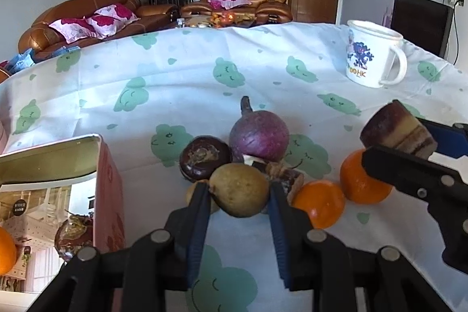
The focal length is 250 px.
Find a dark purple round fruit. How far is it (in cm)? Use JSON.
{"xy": [206, 152], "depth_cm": 19.3}
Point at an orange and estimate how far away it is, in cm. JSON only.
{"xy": [361, 187], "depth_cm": 16.6}
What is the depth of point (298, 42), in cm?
41.4
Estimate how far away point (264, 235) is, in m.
0.160
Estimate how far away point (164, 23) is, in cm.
286.4
